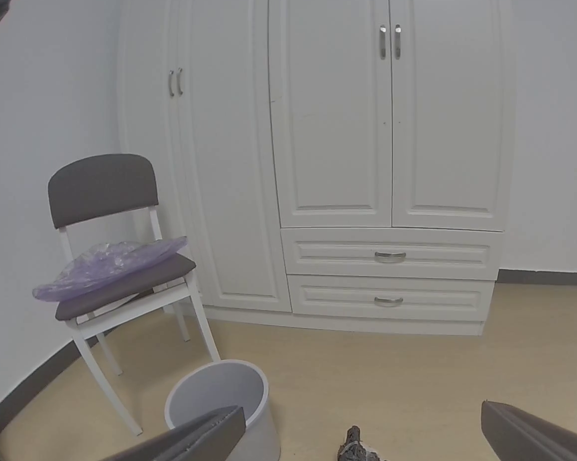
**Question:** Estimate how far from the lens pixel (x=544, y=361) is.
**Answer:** 54.5 cm

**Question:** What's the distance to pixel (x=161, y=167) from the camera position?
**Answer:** 110.8 cm

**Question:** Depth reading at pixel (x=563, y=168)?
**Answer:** 89.8 cm

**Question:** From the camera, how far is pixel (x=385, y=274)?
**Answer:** 86.2 cm

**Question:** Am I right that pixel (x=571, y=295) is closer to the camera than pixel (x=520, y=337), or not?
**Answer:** No

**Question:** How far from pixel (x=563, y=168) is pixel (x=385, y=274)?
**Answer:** 124.2 cm

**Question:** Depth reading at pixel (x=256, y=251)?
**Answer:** 103.8 cm

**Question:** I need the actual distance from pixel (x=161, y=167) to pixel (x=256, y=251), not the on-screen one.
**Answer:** 55.7 cm

